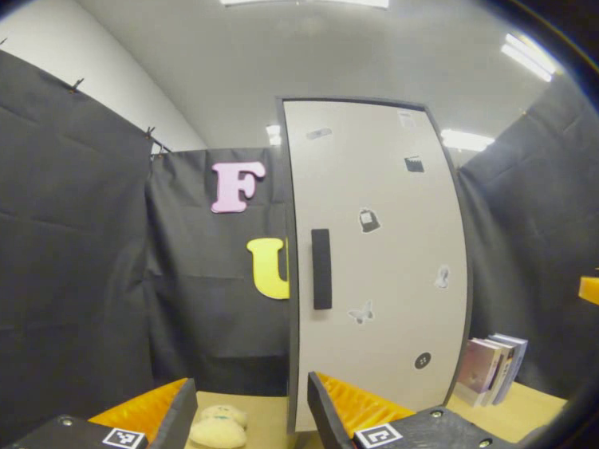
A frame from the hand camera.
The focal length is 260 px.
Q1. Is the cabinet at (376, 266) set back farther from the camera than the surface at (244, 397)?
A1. no

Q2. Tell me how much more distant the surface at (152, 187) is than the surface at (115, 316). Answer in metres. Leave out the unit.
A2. 0.45

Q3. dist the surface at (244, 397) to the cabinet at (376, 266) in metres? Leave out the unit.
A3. 0.81

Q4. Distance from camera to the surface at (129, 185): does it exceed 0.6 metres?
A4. yes

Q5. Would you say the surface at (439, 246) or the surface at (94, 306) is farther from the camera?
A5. surface at (94, 306)

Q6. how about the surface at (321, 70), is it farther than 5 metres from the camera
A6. no

